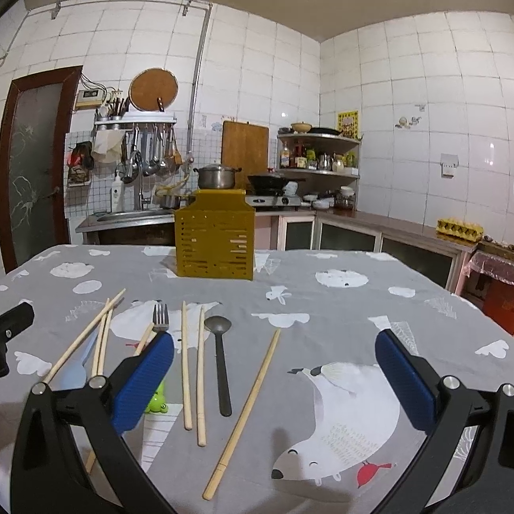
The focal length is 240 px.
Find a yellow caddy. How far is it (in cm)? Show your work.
Location: (215, 245)
Endpoints: (174, 234), (254, 234)
Apparent size = 254 - 174 = 80 px
Real size ~ 15.2 cm
Distance = focal length * real size / apparent size = 240 * 15.2 / 80 = 45.6 cm
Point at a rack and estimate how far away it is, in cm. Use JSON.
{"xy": [136, 120], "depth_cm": 124.4}
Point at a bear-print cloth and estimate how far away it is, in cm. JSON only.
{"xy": [352, 316], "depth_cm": 34.3}
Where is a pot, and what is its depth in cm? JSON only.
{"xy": [215, 177], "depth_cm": 143.3}
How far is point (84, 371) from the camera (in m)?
0.17
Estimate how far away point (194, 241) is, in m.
0.44
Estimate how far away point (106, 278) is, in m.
0.41
